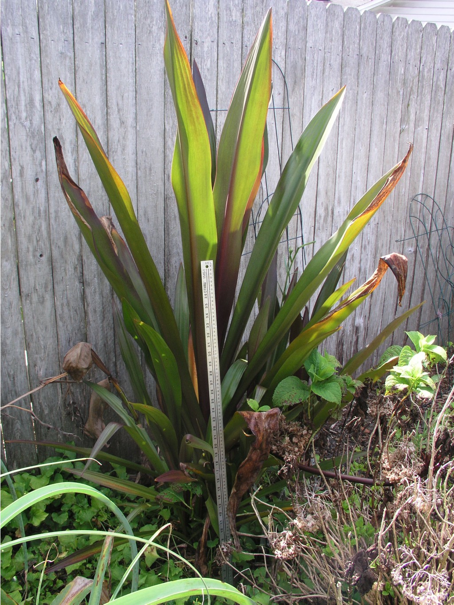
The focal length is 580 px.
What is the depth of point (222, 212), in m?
1.623
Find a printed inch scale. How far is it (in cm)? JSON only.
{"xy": [215, 408], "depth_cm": 155.7}
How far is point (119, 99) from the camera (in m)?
2.016
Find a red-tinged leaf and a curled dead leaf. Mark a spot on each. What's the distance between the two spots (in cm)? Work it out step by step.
Red-tinged leaf: pixel (136, 248), depth ≈ 158.9 cm
Curled dead leaf: pixel (252, 461), depth ≈ 147.0 cm
Offset across the image ≈ 62.8 cm
Depth offset = 158.9 − 147.0 = 11.9 cm
Straight-line distance = √(offset across the image² + depth offset²) = √(62.8² + 11.9²) = 63.9 cm
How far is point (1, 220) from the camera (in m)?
1.900
